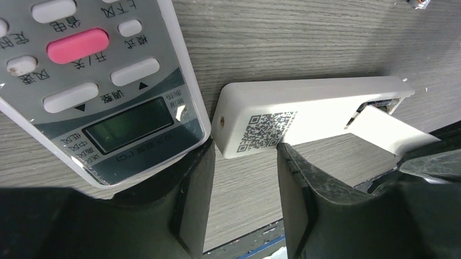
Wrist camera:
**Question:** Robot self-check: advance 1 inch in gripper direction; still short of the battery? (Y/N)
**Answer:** Y

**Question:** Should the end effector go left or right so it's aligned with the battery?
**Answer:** Right

